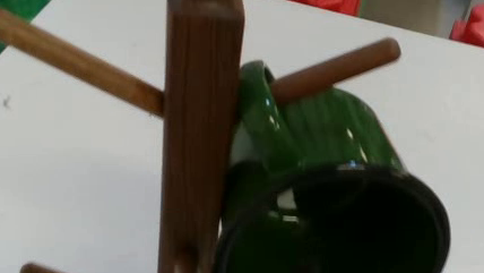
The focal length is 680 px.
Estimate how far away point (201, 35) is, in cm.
21.6
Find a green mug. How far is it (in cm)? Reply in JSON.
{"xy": [312, 196], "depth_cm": 33.9}
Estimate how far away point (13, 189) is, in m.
0.545
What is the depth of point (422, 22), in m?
2.004
